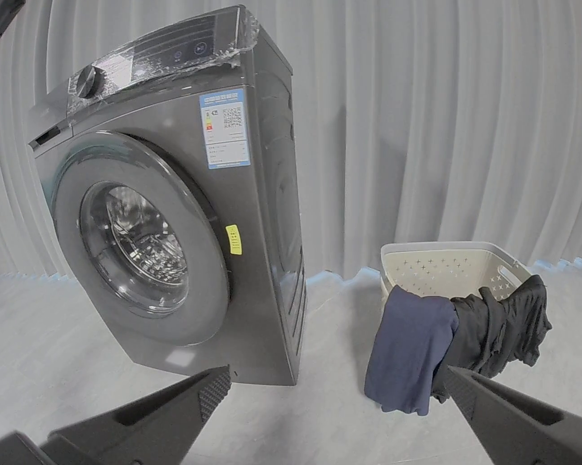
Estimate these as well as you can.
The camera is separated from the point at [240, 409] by 550 millimeters.
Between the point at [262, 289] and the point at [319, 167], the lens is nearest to the point at [262, 289].
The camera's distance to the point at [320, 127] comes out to 860 millimeters.
